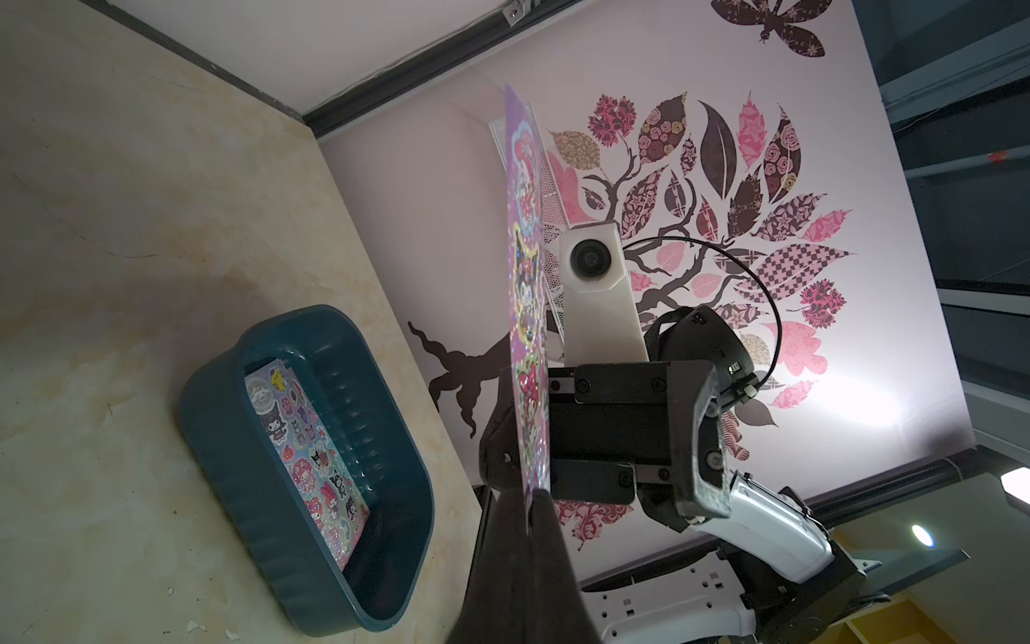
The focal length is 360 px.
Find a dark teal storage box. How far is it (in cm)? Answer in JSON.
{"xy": [330, 600], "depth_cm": 24.7}
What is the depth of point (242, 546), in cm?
25.8
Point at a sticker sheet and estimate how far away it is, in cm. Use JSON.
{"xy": [291, 423], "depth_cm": 32.2}
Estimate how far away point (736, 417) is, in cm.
73.5
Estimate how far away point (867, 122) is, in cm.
64.5
